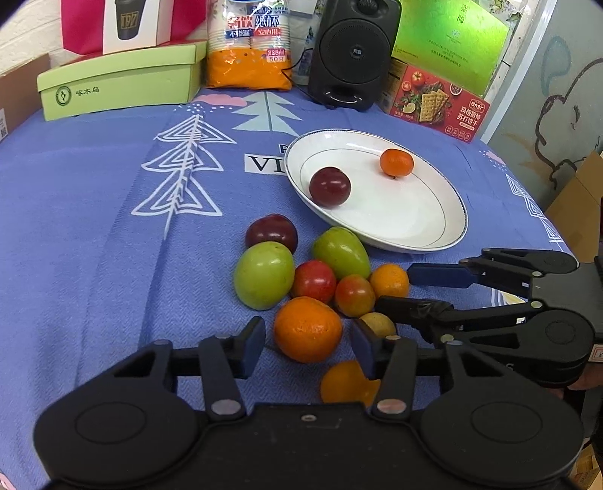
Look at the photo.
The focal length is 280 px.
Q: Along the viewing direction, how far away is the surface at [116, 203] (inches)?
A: 7.7 in.
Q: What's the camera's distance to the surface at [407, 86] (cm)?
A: 40.2 cm.
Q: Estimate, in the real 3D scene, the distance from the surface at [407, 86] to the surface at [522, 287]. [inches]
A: 16.0 in.
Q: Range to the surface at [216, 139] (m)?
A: 0.288 m.
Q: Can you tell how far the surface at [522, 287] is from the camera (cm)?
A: 15.1 cm.
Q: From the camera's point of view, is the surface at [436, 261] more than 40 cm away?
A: No.
